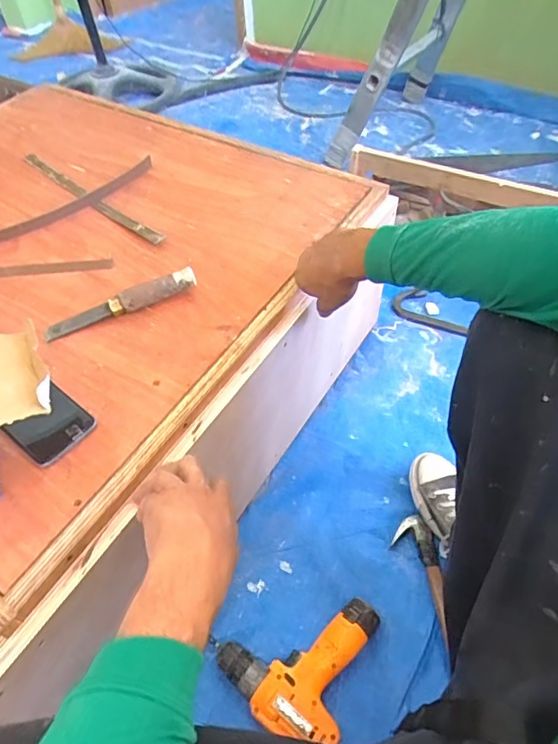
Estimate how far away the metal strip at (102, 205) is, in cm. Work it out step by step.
Opposite edges: (24, 158), (162, 243)
Physical size ≈ 27.1 cm
Size in pixels = sqrt((162 - 24)^2 + (243 - 158)^2) = 162 px
Focal length ≈ 500 px
Depth = focal length * physical size / size in pixels = 500 * 27.1 / 162 = 83.6 cm
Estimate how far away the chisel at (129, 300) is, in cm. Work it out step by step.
Opposite edges: (45, 333), (194, 275)
Physical size ≈ 21.0 cm
Size in pixels = sqrt((194 - 45)^2 + (333 - 275)^2) = 160 px
Depth = focal length * physical size / size in pixels = 500 * 21.0 / 160 = 65.6 cm
